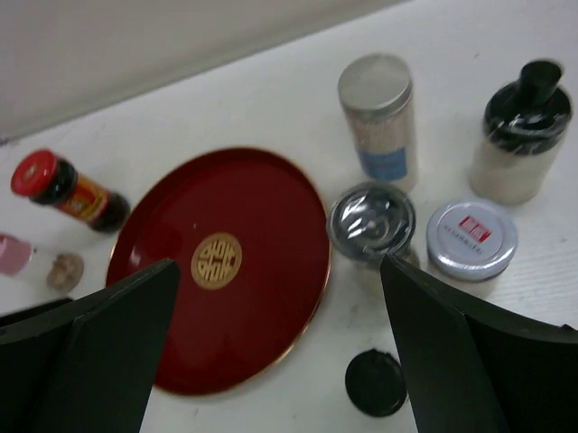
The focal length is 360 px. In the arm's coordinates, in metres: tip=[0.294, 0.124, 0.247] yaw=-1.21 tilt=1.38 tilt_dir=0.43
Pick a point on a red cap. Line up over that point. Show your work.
Red cap: at (32, 176)
Where the gripper would land: (372, 344)
Gap right in the image ≈ -0.353 m
Gap up in the image ≈ 0.193 m
Image right, in the arm's axes = (cos(yaw), sin(yaw)) = (cos(-1.21), sin(-1.21)) = (0.353, -0.936)
Image up, in the arm's axes = (-sin(yaw), cos(yaw)) = (0.936, 0.353)
Move = gap right · image right + gap up · image up = -0.353 · (0.353, -0.936) + 0.193 · (0.936, 0.353) = (0.056, 0.399) m
Goal = tip + move = (0.294, 0.124) + (0.056, 0.399) = (0.350, 0.523) m
Distance to move = √(0.056² + 0.399²) = 0.403 m
Already lined up (within 0.02 m)? 0.403 ≥ 0.02, so no
